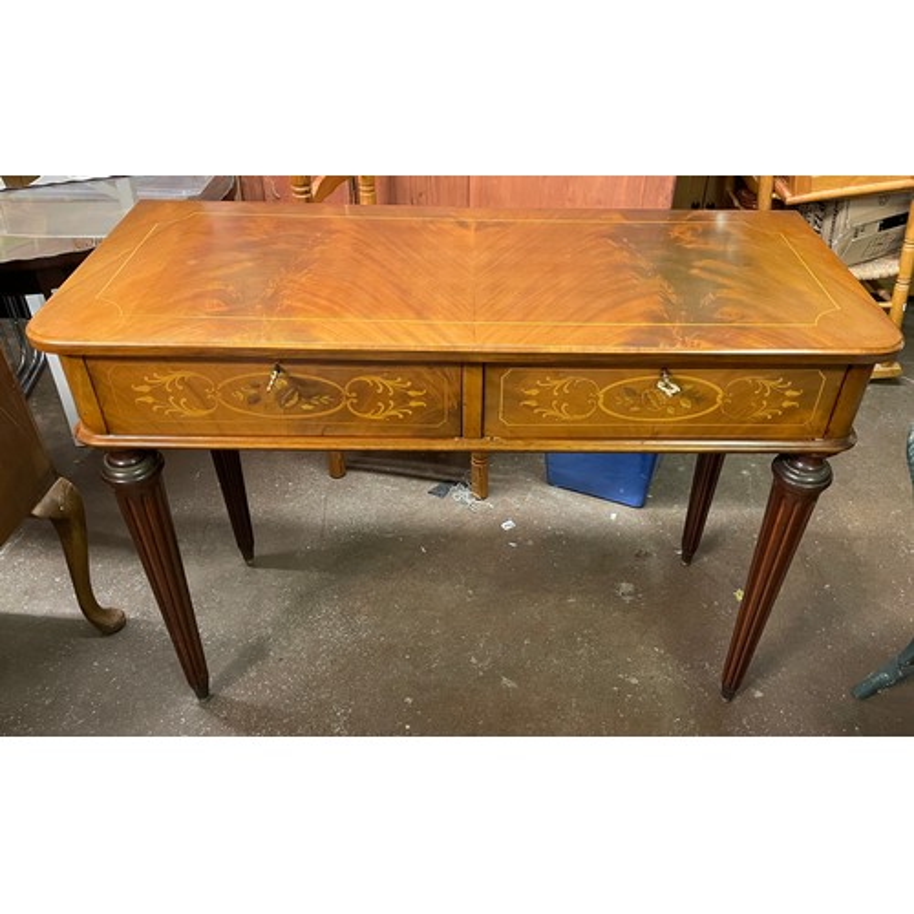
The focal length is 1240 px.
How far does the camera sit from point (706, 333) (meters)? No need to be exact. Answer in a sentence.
Point (706, 333) sits 1.7 m from the camera.
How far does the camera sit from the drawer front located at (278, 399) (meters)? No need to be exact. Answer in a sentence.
The drawer front located at (278, 399) sits 1.8 m from the camera.
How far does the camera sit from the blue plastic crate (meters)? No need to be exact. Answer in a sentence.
The blue plastic crate sits 2.6 m from the camera.
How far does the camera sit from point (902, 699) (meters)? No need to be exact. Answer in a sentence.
Point (902, 699) sits 2.2 m from the camera.
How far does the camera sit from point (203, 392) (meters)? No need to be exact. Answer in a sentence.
Point (203, 392) sits 1.8 m from the camera.
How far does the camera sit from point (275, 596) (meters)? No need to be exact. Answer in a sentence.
Point (275, 596) sits 2.4 m from the camera.
